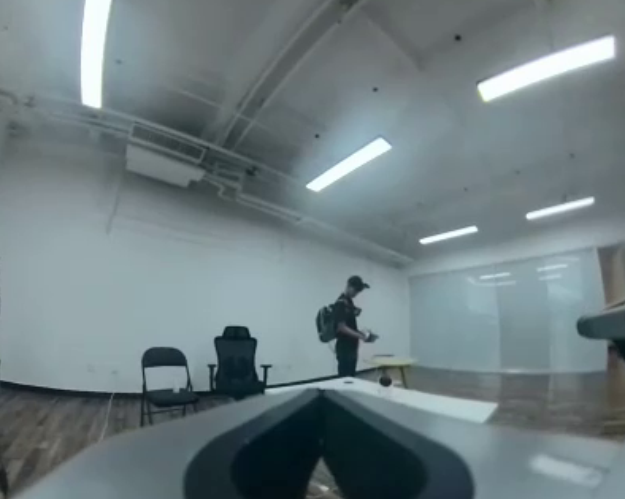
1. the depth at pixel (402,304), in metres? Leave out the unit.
5.65
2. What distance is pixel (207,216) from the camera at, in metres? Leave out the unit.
3.07
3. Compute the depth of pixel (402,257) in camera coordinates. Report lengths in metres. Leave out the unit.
5.11
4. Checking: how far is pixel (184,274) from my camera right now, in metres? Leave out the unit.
2.74
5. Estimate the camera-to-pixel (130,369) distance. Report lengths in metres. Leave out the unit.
2.10
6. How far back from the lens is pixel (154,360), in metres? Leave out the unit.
1.68
